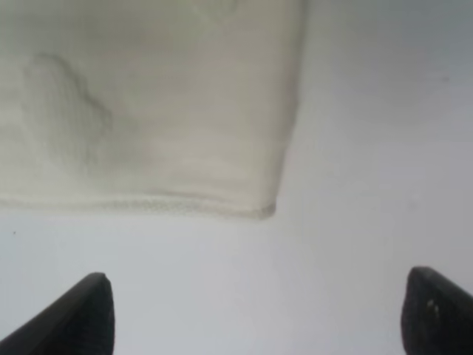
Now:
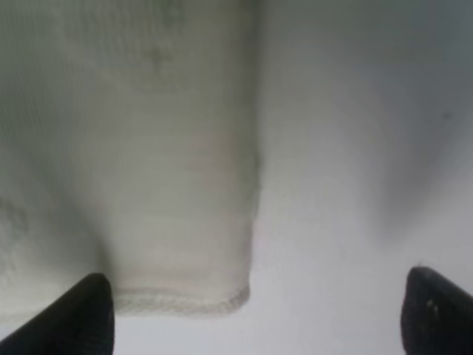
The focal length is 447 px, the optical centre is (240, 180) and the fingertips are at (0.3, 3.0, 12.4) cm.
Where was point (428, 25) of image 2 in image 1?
out of view
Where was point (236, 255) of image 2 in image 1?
[269, 172]
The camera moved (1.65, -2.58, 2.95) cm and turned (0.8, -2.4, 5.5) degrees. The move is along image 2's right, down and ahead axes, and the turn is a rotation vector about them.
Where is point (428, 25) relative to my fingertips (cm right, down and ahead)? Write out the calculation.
In image 1: out of view, so can't triangulate
Estimated depth ≈ 10.8 cm
Right of the camera = (x - centre x) * depth / focal length = (428 - 240) * 10.8 / 447 = 4.5 cm
Down from the camera = (y - centre y) * depth / focal length = (25 - 180) * 10.8 / 447 = -3.7 cm
From the fingertips = (right, down, depth) - fingertips = (4.5, -3.7, 10.8) - (0.3, 3.0, 12.4) = (4.2, -6.7, -1.6) cm
Between the fingers? no
